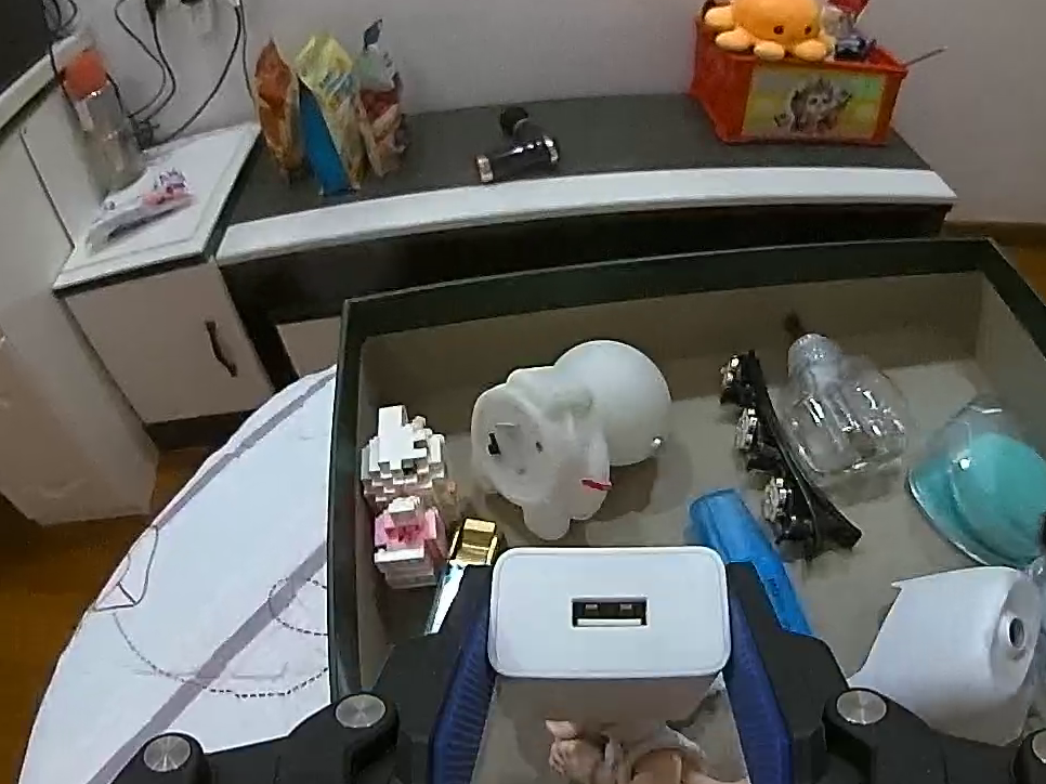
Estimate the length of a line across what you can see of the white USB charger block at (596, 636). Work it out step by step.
Actual size ≈ 3.8 cm
Edge pixels: (489, 637), (730, 635)
Size in the image = sqrt((730 - 489)^2 + (637 - 635)^2) = 241 px
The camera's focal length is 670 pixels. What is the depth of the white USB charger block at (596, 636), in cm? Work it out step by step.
Depth = focal length * actual size / size in the image = 670 * 3.8 / 241 = 10.6 cm
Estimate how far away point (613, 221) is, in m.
0.924
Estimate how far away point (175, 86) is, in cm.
90.7
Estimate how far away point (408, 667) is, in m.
0.088
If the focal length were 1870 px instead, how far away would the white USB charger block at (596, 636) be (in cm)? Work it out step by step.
Depth = focal length * actual size / size in the image = 1870 * 3.8 / 241 = 29.5 cm
